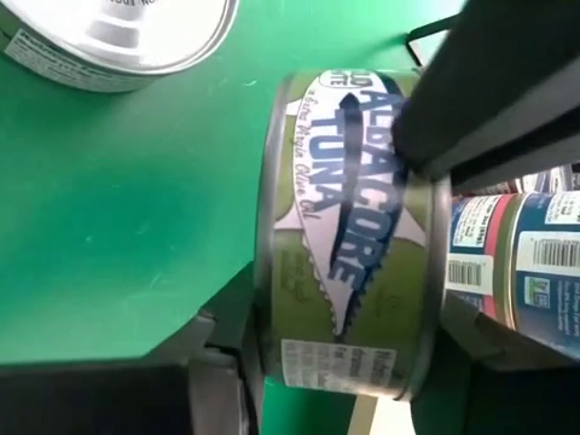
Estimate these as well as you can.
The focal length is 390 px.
When the point at [454, 400] and the point at [238, 202] are compared by camera distance, the farther is the point at [238, 202].
When the point at [192, 213] and the point at [407, 73] are compared by camera distance, the farther is the point at [192, 213].
When the point at [162, 266] and the point at [434, 67] are compared by camera distance, the farther is the point at [162, 266].
The real-world distance between the point at [162, 266] and the point at [407, 73] is approximately 5 in.
The straight-line distance between the point at [238, 202] and the point at [454, 400] is 5 in.
